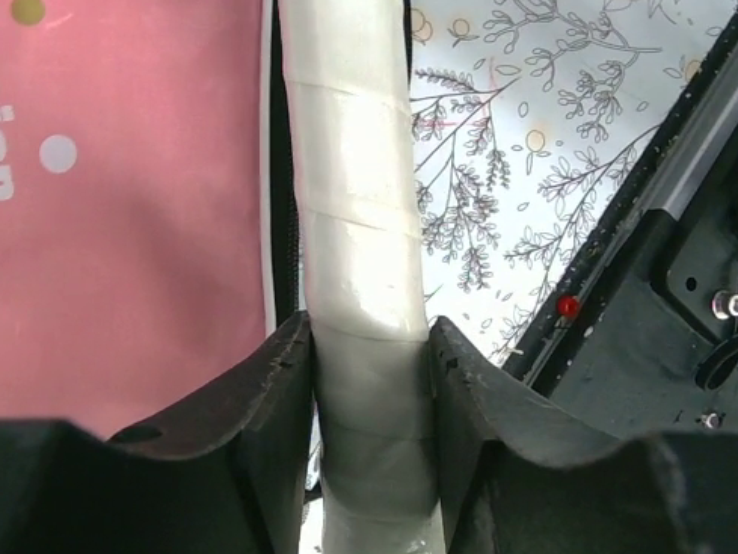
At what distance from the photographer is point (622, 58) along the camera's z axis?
0.252 meters

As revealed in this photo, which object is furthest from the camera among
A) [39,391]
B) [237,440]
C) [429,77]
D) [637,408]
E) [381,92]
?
[637,408]

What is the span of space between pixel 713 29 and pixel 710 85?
1.02 inches

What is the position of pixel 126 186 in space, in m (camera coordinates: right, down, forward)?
(-0.068, -0.026, 0.165)

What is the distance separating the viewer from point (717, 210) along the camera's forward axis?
0.851ft

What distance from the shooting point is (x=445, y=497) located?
12.0 cm

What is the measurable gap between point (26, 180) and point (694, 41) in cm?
27.9

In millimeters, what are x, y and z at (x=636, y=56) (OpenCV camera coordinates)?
(119, -98, 255)

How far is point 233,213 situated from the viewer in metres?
0.174

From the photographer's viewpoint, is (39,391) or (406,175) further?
(39,391)

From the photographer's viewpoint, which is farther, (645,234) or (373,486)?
(645,234)

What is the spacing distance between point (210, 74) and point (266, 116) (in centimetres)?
2.0

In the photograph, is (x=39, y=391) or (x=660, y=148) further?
(x=660, y=148)

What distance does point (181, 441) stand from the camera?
72 mm

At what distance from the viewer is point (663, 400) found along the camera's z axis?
262 mm

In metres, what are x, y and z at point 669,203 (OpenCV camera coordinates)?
(0.137, -0.034, 0.263)

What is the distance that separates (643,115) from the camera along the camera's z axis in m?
0.257

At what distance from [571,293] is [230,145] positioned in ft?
0.531

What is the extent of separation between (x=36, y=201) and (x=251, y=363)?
94mm

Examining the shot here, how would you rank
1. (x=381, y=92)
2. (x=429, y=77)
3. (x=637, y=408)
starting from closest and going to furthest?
(x=381, y=92)
(x=429, y=77)
(x=637, y=408)

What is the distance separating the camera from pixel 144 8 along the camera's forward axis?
0.537ft

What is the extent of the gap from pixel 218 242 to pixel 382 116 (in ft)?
0.226

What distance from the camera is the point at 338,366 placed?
132mm
